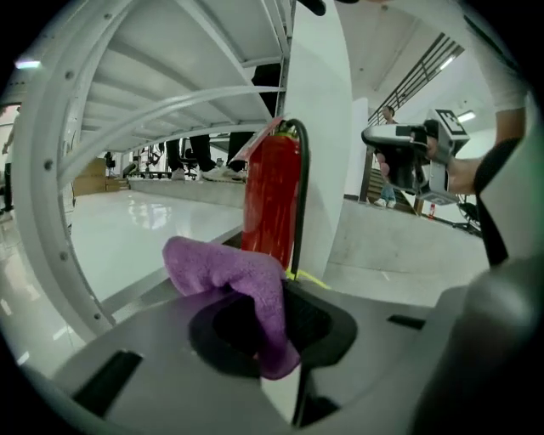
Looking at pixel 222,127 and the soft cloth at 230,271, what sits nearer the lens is the soft cloth at 230,271.
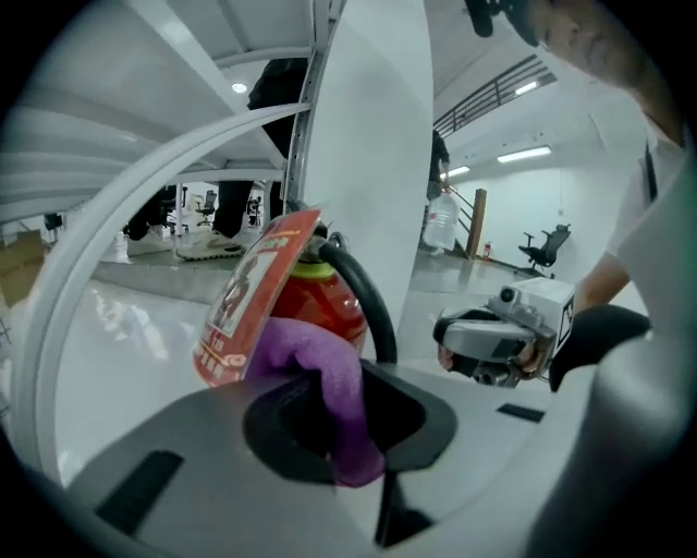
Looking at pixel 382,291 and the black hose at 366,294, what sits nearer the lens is the black hose at 366,294.
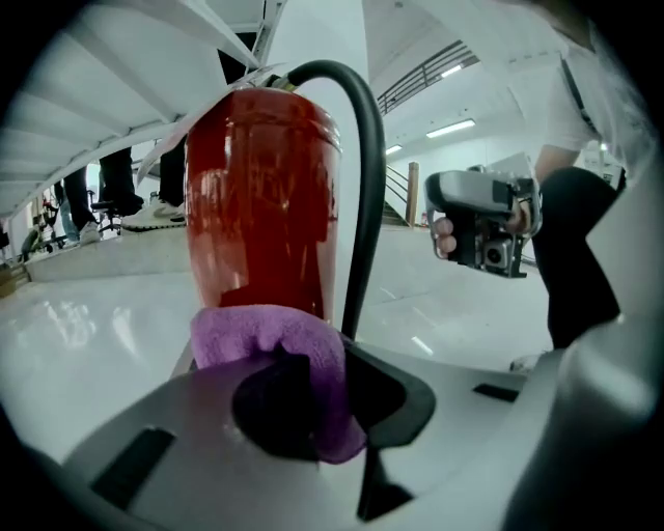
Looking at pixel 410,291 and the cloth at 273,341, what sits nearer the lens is the cloth at 273,341.
